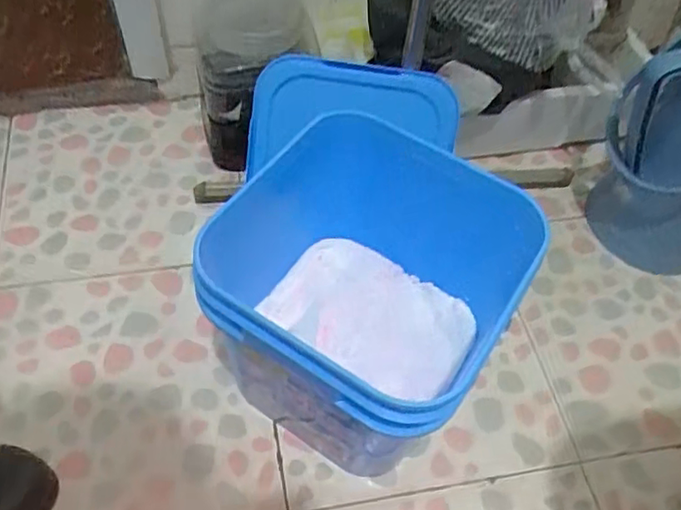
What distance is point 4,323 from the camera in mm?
708

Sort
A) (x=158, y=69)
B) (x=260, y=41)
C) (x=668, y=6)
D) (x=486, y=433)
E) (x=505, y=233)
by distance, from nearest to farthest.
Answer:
1. (x=505, y=233)
2. (x=486, y=433)
3. (x=260, y=41)
4. (x=668, y=6)
5. (x=158, y=69)

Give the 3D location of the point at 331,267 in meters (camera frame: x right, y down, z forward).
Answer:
(-0.011, 0.015, 0.703)

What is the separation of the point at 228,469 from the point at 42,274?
1.116ft

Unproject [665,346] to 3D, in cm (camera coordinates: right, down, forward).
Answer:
(38.5, 10.9, 74.8)

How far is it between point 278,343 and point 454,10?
0.466m

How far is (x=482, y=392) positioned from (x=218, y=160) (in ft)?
1.665

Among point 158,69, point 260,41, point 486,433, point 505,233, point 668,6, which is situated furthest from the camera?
point 158,69

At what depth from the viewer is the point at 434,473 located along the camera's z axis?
2.066 feet

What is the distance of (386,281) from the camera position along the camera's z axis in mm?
694

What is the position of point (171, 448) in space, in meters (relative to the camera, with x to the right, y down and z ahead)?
(-0.172, 0.198, 0.626)

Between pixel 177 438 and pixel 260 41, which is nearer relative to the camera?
pixel 177 438

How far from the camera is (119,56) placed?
0.968 meters

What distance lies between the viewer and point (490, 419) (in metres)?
0.670

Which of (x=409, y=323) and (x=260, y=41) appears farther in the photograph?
(x=260, y=41)

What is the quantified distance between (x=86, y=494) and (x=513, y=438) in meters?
0.436

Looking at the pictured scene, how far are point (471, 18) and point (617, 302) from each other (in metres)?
0.390

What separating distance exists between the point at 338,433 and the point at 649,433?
36.3 centimetres

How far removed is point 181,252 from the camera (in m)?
0.781

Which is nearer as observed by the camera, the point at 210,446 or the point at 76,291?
the point at 210,446

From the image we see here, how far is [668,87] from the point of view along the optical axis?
0.629 metres

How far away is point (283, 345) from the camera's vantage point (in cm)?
45.5

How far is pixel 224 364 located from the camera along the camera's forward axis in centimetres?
69.0
